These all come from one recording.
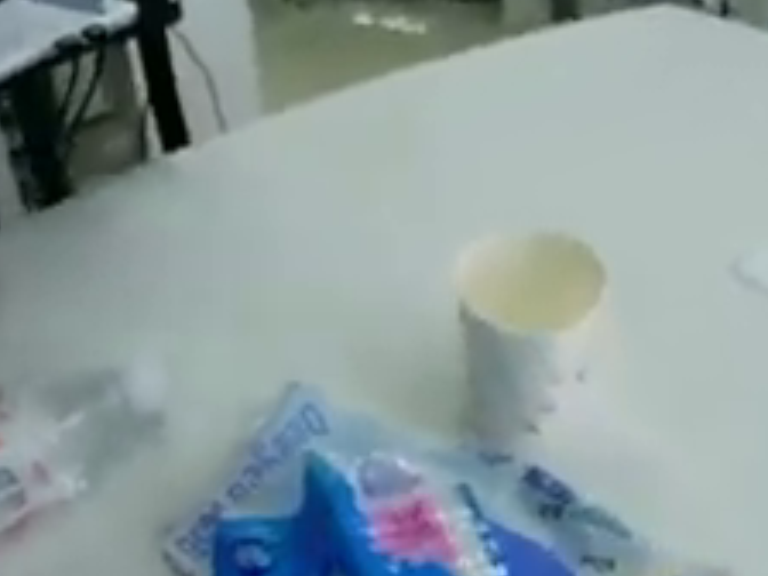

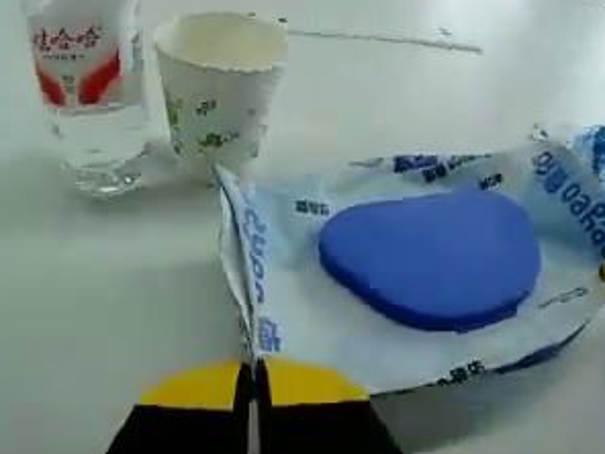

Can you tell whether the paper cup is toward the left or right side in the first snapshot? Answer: Right.
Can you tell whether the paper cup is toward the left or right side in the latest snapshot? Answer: Left.
